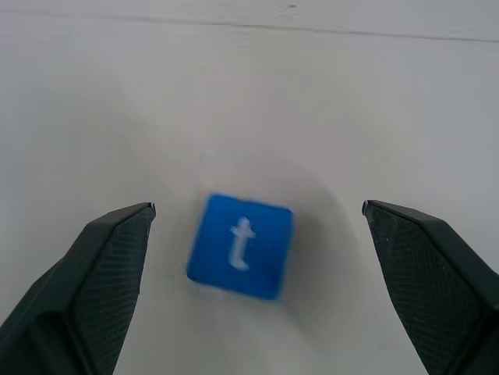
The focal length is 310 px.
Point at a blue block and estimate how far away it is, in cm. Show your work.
Location: (242, 245)
Edge pixels: (196, 236), (285, 255)
Apparent size = sqrt((285 - 196)**2 + (255 - 236)**2) = 91 px
Physical size ~ 3.0 cm
Depth = focal length * physical size / apparent size = 310 * 3.0 / 91 = 10.2 cm
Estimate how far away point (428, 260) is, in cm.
6.8
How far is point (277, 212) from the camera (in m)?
0.11
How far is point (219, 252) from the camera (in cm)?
10.1
